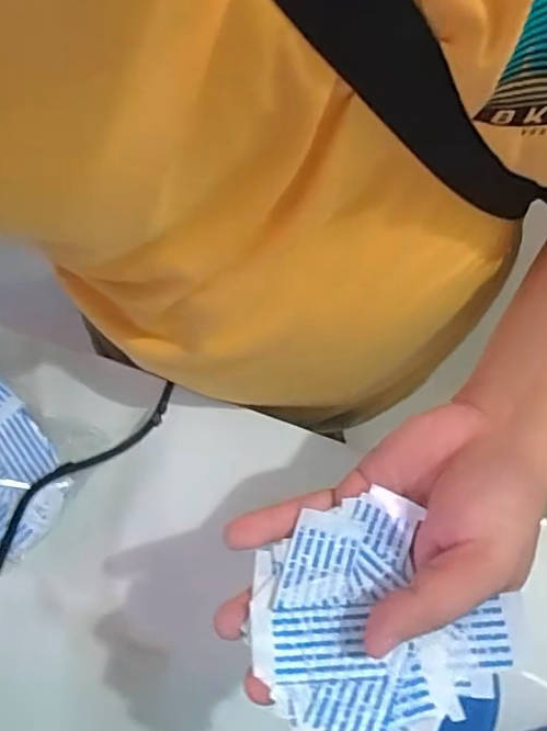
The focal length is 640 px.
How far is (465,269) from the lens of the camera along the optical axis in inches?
14.18

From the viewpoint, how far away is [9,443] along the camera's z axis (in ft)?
1.438

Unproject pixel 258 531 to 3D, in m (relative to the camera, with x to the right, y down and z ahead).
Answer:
(-0.008, 0.080, 0.308)

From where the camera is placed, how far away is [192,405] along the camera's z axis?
0.489 metres

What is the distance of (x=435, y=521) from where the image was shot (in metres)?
0.278

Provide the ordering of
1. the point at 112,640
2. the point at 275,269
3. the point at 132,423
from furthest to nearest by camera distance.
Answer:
the point at 132,423 > the point at 112,640 > the point at 275,269

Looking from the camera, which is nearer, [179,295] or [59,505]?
[179,295]

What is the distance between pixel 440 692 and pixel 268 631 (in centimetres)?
7.6

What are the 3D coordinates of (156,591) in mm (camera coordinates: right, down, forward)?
(-84, 161, 453)

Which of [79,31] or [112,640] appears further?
[112,640]

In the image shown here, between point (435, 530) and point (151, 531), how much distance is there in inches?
9.92

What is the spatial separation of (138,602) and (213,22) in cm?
37.5

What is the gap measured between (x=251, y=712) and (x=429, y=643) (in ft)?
0.679

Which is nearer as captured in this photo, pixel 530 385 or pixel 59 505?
pixel 530 385

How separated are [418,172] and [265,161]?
73mm

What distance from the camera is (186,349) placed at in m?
0.384

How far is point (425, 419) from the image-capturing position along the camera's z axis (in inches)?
12.33

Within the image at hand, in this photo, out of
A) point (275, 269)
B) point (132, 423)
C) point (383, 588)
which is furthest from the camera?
point (132, 423)

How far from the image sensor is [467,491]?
274mm

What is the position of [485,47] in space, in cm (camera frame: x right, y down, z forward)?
(7.0, -10.5, 21.6)

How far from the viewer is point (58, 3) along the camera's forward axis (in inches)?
7.67

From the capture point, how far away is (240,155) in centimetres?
26.5

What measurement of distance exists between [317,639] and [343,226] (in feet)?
0.628
